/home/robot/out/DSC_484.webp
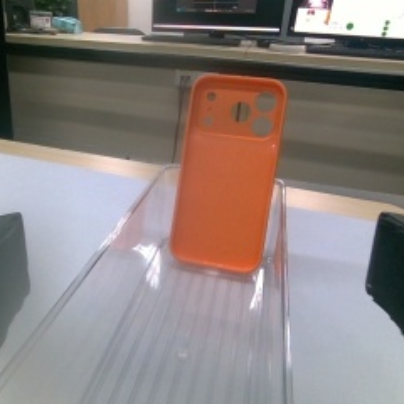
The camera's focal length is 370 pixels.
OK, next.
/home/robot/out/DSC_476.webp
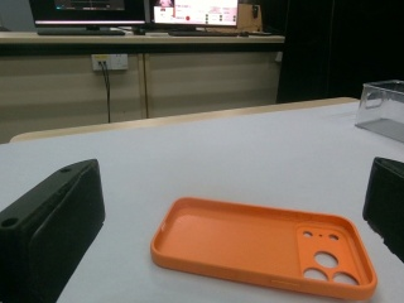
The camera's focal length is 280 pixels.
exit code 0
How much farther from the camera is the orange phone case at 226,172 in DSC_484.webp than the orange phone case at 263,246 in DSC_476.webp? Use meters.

0.080

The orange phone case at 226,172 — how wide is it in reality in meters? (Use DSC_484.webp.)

0.075

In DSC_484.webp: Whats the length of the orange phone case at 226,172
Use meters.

0.154

